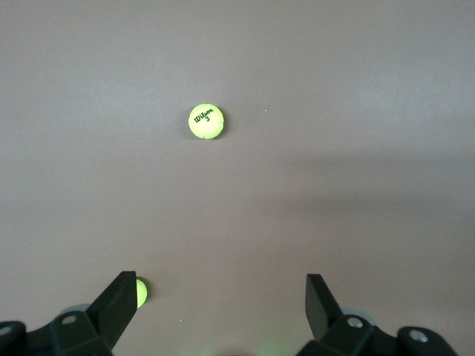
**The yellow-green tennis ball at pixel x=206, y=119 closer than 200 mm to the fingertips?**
no

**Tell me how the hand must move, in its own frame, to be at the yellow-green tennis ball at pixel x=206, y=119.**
left: 53 mm / up: 146 mm / forward: 393 mm

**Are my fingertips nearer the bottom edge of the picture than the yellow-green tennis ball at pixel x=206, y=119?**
yes

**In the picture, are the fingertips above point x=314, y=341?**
yes

